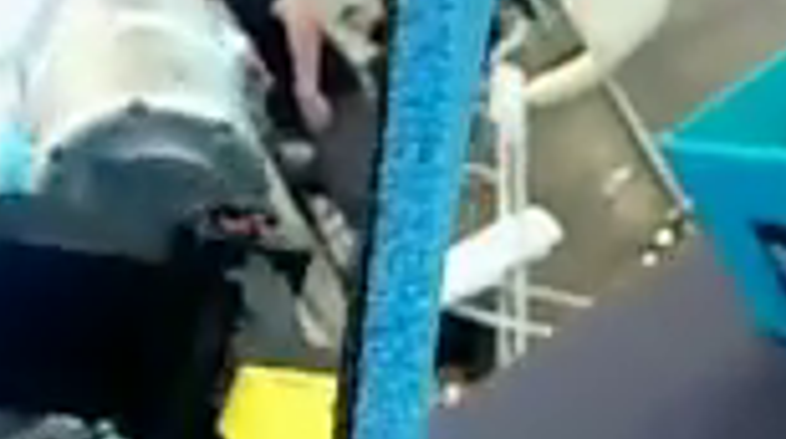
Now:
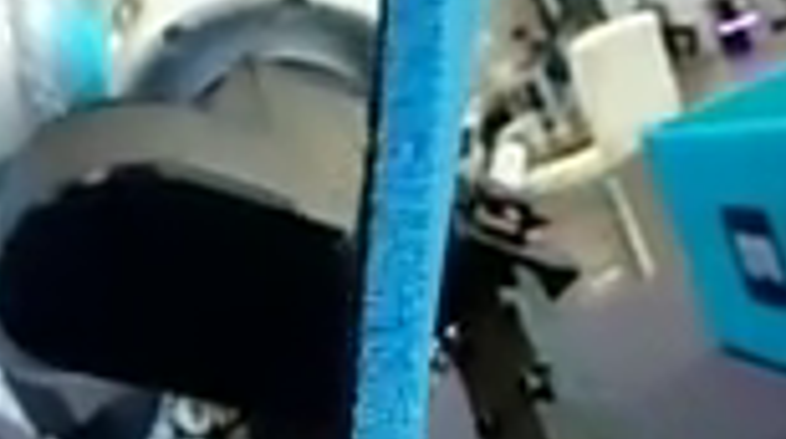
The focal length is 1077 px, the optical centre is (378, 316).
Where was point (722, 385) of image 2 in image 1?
[764, 375]
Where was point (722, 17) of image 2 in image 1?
out of view
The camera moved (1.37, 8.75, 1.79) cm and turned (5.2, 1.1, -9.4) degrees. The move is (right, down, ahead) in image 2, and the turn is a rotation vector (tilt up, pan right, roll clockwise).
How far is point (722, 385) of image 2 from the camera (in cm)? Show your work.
Same point in image 1: (764, 375)
Lens distortion: too large to triangulate
Depth ~ 58.7 cm
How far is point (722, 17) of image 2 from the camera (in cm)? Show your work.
Same point in image 1: out of view, so can't triangulate
Depth ~ 690.3 cm
